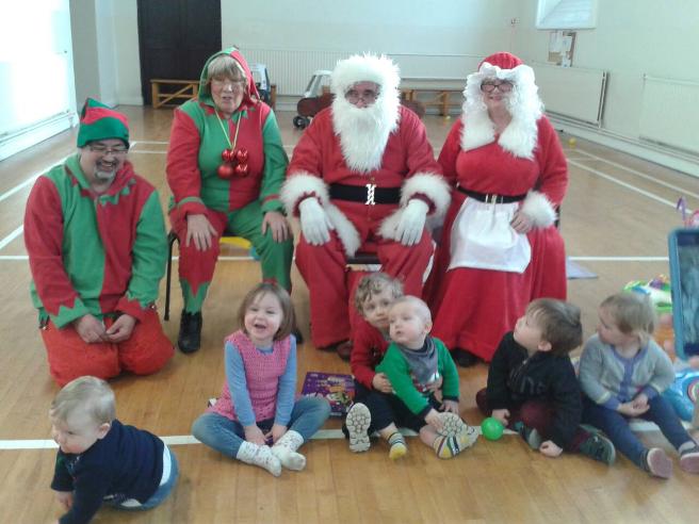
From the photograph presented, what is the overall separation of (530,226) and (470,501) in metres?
1.31

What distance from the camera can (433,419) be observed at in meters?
2.24

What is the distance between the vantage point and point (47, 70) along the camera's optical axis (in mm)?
7934

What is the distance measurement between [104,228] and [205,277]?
1.79ft

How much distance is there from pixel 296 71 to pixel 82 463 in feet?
33.8

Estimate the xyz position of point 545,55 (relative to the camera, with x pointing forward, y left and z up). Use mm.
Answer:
(10500, -2998, 3162)

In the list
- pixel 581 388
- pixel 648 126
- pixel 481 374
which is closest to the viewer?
pixel 581 388

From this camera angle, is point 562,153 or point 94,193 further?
point 562,153

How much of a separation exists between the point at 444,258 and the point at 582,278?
115cm

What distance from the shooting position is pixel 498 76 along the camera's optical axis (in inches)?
113

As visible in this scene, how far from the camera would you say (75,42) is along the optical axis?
34.7 feet

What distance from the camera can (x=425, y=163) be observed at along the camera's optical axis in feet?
9.84

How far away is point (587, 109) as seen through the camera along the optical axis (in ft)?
29.9

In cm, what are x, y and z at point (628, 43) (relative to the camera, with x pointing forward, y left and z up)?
(829, -337, 265)

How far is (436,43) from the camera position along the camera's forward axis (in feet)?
37.2

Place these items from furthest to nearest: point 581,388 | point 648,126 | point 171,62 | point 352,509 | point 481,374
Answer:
point 171,62 > point 648,126 > point 481,374 > point 581,388 > point 352,509

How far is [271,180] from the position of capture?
312 centimetres

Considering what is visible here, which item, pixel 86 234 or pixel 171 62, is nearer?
pixel 86 234

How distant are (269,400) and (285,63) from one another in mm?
9795

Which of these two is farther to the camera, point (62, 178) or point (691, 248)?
point (62, 178)

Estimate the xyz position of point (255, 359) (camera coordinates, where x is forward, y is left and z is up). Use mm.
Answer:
(2164, 298, -308)

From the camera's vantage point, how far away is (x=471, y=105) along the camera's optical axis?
3016 mm

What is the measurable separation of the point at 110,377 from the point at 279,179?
44.5 inches
